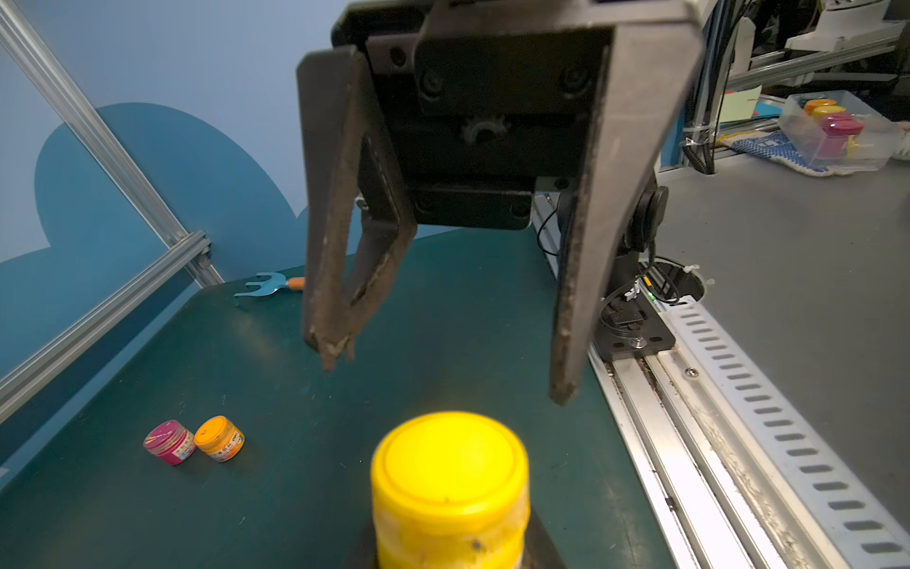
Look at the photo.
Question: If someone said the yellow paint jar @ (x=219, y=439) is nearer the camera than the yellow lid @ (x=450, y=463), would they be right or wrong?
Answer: wrong

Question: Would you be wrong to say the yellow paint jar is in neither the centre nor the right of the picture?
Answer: no

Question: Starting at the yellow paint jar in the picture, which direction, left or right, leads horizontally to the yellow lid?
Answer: right

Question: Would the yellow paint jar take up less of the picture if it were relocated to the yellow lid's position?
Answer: no

